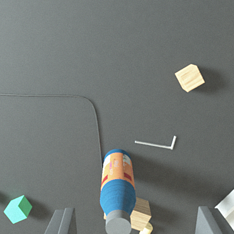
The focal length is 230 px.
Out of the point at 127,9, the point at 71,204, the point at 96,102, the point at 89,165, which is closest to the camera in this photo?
the point at 127,9

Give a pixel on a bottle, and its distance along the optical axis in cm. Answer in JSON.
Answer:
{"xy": [118, 191], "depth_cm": 29.1}

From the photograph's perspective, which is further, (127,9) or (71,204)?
(71,204)

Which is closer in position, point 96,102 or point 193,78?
point 193,78

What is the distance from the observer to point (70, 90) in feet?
1.21

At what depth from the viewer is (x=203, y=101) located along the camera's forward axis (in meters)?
0.37

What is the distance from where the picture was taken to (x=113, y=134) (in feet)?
1.29

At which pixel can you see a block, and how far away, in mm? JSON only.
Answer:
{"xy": [18, 209], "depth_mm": 406}

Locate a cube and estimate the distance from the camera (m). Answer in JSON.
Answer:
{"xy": [190, 77], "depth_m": 0.334}

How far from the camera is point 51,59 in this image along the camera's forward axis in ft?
1.16

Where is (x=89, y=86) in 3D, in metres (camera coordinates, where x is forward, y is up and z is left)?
(0.366, 0.049, 0.045)

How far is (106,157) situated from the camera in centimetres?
38.7

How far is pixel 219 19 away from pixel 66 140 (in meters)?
0.31

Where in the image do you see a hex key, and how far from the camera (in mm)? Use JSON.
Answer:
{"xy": [159, 145], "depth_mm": 396}

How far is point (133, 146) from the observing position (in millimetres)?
400

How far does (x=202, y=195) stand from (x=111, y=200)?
0.756 feet

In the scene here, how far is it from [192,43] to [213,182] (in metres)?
0.25

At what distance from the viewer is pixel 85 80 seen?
0.36 m

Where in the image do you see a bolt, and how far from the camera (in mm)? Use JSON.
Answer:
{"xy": [147, 229], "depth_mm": 431}

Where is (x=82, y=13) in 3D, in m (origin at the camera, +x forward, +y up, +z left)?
(0.332, 0.152, 0.051)

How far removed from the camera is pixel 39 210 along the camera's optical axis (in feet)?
1.45

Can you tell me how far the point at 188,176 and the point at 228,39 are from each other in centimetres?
24.3
